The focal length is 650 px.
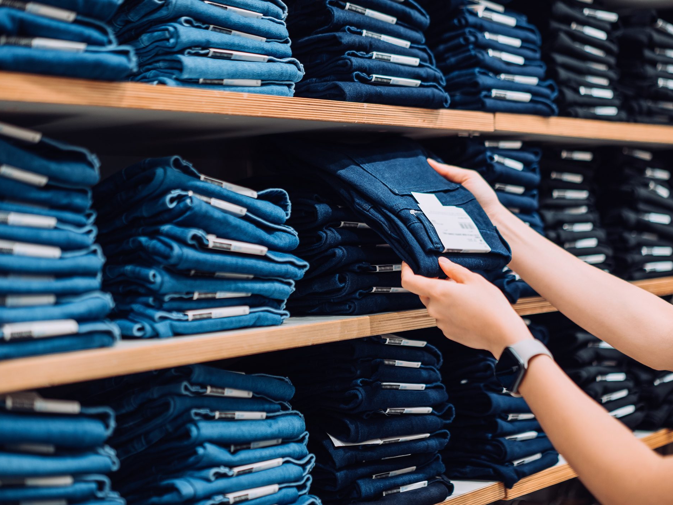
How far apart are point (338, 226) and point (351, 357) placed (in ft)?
0.86

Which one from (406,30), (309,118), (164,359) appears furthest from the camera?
(406,30)

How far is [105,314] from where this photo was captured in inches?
36.3

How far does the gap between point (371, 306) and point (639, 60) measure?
1311 mm

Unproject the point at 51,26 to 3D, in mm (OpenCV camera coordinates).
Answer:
(-366, -290, 836)

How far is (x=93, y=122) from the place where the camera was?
3.51ft

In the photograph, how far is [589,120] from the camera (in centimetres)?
176

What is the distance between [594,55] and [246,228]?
123 centimetres

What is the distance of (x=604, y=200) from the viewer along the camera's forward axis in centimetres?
204

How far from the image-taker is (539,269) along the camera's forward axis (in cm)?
146

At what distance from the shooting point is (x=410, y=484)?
1355 millimetres

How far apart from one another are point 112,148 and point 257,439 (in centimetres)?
68

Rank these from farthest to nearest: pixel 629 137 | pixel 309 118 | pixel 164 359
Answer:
pixel 629 137 > pixel 309 118 > pixel 164 359

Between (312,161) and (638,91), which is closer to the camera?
(312,161)

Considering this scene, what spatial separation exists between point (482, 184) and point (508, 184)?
191mm

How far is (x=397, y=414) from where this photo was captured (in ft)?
4.44

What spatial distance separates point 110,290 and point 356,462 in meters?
0.59

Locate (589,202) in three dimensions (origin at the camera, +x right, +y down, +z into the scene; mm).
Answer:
(724, -142, 1881)

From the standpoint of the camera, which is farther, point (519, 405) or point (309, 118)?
point (519, 405)

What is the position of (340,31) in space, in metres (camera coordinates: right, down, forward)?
(0.01, -0.43, 1.28)

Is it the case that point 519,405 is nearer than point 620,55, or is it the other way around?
point 519,405

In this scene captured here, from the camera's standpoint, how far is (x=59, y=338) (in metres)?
0.87

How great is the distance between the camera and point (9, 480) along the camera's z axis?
843 millimetres
